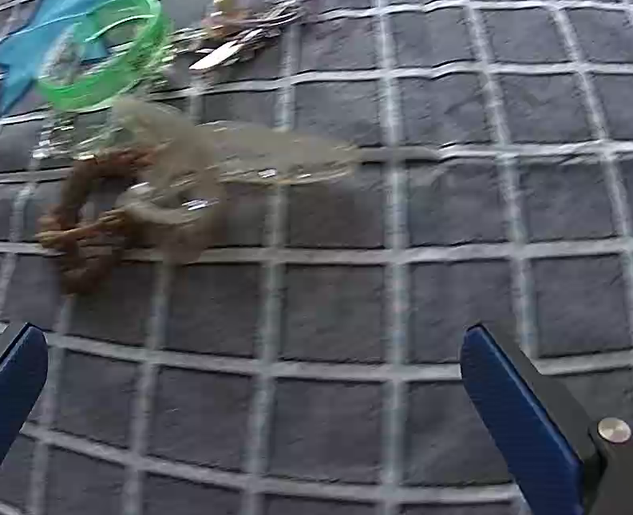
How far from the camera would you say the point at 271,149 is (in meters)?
0.168

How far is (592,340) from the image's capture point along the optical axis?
0.468 ft

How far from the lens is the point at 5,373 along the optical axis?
83 mm

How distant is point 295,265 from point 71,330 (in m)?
0.093

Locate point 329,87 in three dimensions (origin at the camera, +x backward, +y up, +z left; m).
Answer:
(-0.193, 0.069, -0.006)

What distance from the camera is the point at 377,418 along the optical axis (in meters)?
0.148

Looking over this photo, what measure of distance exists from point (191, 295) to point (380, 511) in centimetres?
9.9

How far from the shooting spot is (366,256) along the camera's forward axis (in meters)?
0.167

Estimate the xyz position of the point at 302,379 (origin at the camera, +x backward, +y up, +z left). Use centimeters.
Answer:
(-15.7, -4.0, 0.4)

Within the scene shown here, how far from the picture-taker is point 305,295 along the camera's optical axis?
166mm

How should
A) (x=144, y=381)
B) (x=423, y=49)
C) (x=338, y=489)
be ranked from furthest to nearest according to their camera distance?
(x=423, y=49) > (x=144, y=381) > (x=338, y=489)

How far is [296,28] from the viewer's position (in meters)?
0.210

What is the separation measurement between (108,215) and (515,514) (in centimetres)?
17.5

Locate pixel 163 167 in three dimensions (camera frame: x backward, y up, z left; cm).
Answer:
(-16.8, 3.2, 5.5)

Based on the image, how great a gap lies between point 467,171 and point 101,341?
0.491 ft

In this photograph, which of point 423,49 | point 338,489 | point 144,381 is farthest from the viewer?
point 423,49

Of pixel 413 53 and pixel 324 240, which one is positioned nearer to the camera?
pixel 324 240

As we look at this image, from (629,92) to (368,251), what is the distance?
13.1cm

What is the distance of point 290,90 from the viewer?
0.197 metres

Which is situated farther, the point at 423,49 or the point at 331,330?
the point at 423,49

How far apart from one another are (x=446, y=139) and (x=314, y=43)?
0.250 feet

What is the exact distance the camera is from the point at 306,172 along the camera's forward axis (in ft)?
0.572

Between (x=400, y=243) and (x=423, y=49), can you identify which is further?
(x=423, y=49)
